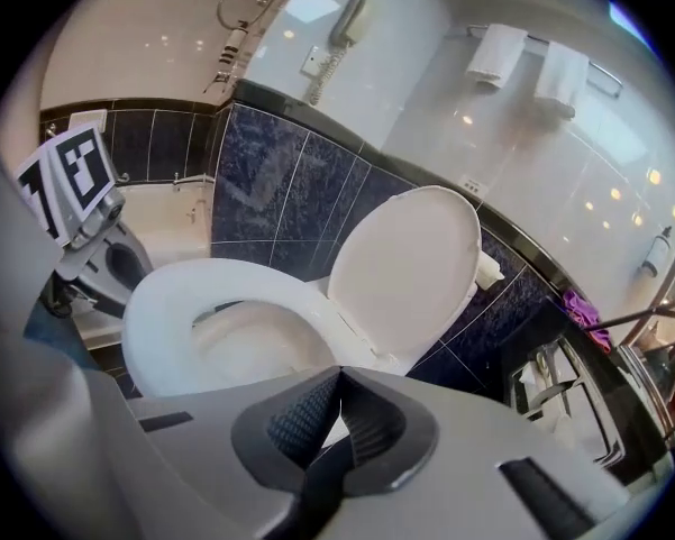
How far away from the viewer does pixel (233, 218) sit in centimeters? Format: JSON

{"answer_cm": 48.6}

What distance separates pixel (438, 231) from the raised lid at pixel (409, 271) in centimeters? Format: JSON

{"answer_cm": 12.1}

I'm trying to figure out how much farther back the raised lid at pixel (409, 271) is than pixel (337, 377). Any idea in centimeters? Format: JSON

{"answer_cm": 31.2}

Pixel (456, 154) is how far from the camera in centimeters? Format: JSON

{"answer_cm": 45.0}

